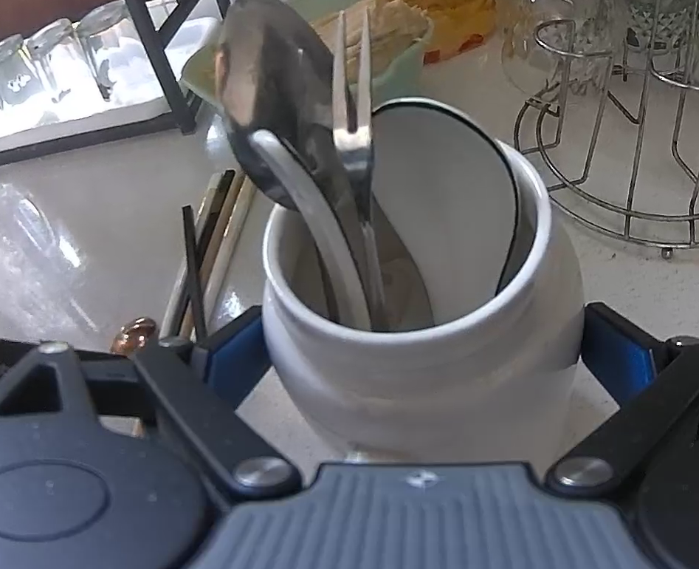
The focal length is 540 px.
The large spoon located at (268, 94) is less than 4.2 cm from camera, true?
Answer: No.
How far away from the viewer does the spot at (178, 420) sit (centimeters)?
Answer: 7.4 cm.
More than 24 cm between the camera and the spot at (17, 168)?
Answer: Yes.
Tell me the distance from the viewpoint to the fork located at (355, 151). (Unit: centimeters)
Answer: 10.3 cm.
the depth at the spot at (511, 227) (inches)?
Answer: 4.6 in.
